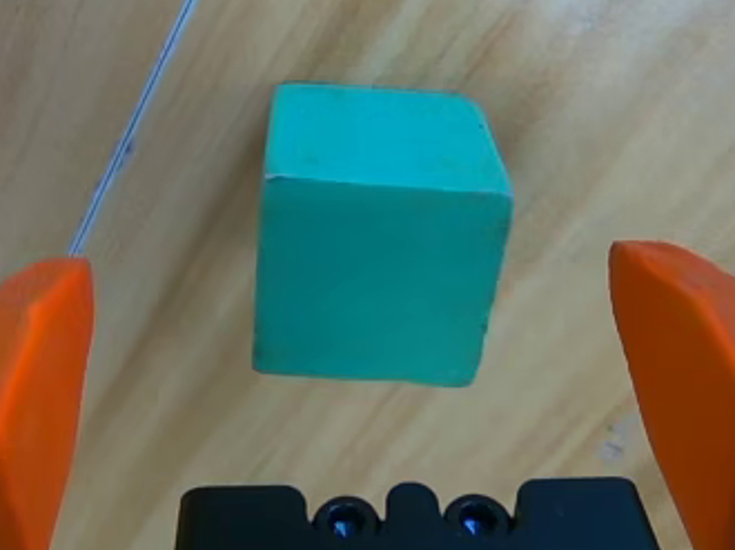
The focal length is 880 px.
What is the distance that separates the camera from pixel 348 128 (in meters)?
0.153

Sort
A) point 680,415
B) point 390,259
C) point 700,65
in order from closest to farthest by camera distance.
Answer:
1. point 680,415
2. point 390,259
3. point 700,65

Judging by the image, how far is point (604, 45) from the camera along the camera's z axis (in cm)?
16.9

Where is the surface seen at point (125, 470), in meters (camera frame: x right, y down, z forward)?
(-0.063, 0.051, 0.227)

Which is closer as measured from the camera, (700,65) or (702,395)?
(702,395)

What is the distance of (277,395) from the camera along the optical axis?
0.702ft

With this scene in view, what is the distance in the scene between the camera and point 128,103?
0.560 feet

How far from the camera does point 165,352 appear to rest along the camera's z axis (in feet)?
0.675

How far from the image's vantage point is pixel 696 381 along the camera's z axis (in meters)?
0.113

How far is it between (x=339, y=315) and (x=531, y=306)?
6.6 cm

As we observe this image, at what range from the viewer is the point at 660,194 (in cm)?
18.8

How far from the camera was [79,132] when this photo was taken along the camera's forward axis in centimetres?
17.4

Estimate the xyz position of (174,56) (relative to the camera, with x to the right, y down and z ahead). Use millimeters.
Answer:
(-37, -42, 166)

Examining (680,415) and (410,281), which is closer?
(680,415)

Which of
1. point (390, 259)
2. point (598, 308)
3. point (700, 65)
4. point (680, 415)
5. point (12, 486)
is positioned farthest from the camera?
point (598, 308)

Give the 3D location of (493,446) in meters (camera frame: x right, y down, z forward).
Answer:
(0.031, 0.043, 0.226)

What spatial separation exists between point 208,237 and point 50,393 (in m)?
0.081

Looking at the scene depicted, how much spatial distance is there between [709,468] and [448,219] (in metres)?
0.053

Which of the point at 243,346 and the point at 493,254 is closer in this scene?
the point at 493,254

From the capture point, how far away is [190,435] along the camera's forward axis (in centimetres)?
22.0

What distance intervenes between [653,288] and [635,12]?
0.067 meters

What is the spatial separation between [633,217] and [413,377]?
0.214 ft
